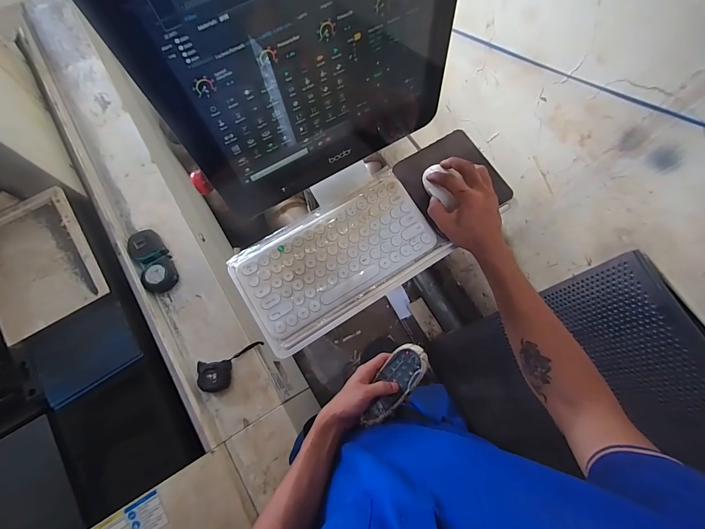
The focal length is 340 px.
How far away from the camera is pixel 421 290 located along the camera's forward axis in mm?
1583

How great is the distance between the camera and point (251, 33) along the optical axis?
0.931 feet

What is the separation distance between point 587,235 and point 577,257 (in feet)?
0.266

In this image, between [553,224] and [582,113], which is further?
[553,224]

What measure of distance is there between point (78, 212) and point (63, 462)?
0.562 metres

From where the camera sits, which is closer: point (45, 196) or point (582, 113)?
point (582, 113)

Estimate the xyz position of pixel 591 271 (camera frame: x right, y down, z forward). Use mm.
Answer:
(538, 15, 755)

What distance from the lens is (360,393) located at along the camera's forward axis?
51.5cm

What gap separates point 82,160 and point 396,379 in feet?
3.341

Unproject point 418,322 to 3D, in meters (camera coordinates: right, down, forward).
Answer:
(0.312, 0.272, 1.581)

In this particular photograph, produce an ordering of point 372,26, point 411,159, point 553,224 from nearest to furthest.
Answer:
point 372,26, point 411,159, point 553,224

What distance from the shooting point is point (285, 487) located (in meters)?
0.471

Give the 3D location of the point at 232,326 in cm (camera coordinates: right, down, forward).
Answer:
(-29.5, 15.4, 82.9)

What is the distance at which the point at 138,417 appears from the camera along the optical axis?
0.721 m

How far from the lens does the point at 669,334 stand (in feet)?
2.093

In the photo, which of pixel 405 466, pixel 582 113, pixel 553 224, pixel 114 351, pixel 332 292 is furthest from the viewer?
pixel 553 224

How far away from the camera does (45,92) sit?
980mm

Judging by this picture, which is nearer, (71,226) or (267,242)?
(267,242)

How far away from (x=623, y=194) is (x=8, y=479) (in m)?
1.361

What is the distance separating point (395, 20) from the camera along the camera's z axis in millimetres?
343

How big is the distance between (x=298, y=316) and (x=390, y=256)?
0.535ft

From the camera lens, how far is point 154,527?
65.2cm

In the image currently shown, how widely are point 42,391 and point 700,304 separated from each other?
1.349 m
